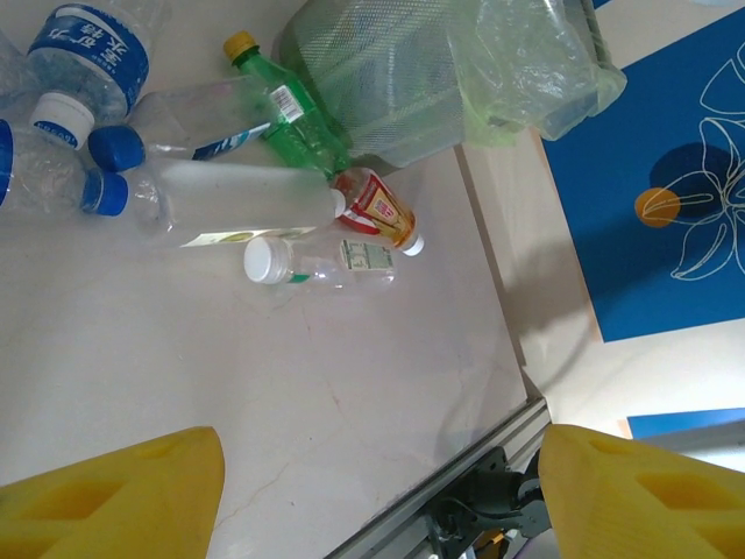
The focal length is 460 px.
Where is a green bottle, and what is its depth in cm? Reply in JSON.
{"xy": [300, 136], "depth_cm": 44.2}
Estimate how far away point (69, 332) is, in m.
0.29
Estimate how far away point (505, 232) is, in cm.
85.1
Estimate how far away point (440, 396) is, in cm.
57.9
